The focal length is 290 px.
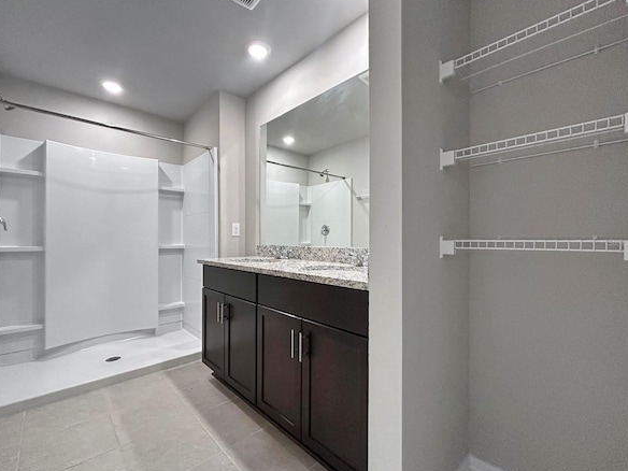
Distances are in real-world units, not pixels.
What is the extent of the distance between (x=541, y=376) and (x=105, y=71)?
334 cm

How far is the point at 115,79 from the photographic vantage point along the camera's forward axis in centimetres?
244

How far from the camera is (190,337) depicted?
290cm

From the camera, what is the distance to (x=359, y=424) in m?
1.07

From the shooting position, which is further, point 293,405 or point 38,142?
point 38,142

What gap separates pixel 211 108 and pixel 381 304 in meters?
2.59

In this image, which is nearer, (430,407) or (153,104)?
(430,407)

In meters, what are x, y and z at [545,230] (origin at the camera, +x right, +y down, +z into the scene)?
(0.84, -0.02, 1.11)

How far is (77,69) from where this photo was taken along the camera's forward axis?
90.6 inches

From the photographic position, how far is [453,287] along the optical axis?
3.85 ft

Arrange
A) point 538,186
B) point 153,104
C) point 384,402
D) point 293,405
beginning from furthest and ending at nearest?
point 153,104, point 293,405, point 538,186, point 384,402

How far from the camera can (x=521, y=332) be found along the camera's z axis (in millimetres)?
1161

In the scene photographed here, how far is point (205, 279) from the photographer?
6.88 feet

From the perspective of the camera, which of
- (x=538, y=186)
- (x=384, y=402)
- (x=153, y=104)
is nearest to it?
(x=384, y=402)

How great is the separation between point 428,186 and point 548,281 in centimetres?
57

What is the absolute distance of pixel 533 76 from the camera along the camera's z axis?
3.72 feet

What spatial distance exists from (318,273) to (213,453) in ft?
3.33

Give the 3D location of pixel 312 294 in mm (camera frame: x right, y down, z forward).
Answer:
(-10, 253, 1259)

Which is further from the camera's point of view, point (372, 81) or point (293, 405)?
point (293, 405)

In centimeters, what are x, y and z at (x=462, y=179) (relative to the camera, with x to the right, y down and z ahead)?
(61, -23, 124)

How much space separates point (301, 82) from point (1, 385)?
9.69ft

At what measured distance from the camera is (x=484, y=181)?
1.25m

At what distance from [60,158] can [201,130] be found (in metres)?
1.21
